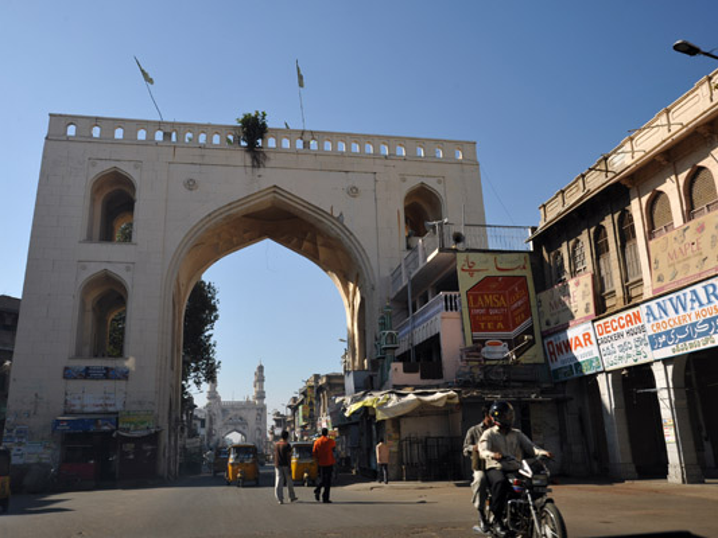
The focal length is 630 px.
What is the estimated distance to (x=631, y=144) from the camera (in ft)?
52.9

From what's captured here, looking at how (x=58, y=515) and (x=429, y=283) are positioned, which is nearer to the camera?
(x=58, y=515)

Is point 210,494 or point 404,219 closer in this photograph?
point 210,494

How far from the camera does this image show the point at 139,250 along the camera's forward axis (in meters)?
25.8

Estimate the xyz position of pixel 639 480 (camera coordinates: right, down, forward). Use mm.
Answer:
(6718, 5089, 15149)

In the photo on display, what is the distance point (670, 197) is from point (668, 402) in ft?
15.3

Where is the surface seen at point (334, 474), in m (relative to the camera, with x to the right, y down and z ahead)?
(-0.84, 7.06, 21.49)

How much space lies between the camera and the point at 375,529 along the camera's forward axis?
7.27m

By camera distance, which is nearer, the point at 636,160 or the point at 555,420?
the point at 636,160

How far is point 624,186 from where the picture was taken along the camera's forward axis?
16.3 m

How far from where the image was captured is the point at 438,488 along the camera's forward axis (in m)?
14.5

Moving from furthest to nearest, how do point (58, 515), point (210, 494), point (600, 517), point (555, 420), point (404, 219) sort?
1. point (404, 219)
2. point (555, 420)
3. point (210, 494)
4. point (58, 515)
5. point (600, 517)

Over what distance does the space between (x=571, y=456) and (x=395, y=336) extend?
767 centimetres

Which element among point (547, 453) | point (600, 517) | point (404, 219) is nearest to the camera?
point (547, 453)

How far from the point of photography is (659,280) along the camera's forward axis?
566 inches

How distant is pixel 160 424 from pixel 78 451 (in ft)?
10.4

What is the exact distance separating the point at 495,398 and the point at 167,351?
14149 millimetres

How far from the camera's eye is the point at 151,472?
23.1 meters

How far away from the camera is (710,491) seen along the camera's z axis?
38.1 ft

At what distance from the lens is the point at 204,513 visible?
983 centimetres

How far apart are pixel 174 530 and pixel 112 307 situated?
2562 centimetres

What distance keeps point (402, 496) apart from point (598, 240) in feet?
31.1

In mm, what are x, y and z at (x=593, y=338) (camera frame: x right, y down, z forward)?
(6318, 1871, 17009)
